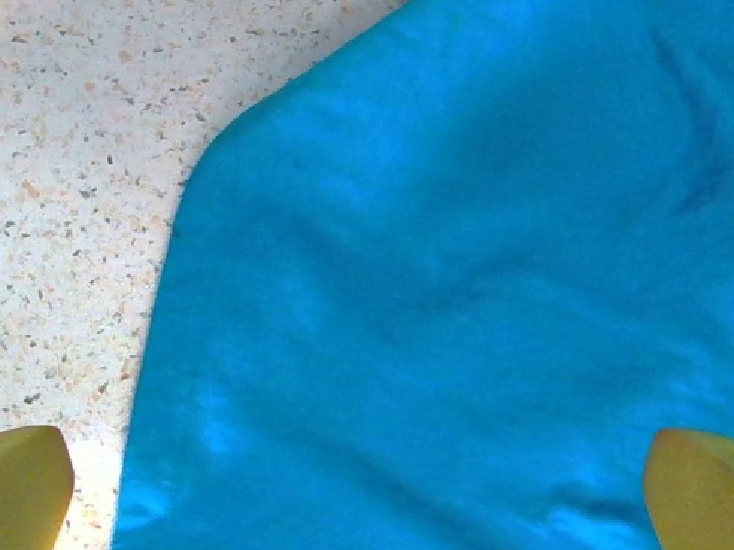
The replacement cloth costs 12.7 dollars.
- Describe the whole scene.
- A slightly wrinkled bright blue cloth covers most of the view. It lies on a whitish surface with brown and grey specks, visible on the left. Two yellowish gripper fingers show at the lower left and lower right corners.
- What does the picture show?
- A piece of blue fabric lies on a pale speckled surface, with two yellowish gripper fingers at the bottom corners.
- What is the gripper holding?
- Nothing; it's open.
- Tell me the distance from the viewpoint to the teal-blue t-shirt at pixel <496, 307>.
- ~0.228 m
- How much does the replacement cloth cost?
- It costs 12.7 dollars.
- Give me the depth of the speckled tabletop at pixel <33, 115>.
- ~0.208 m
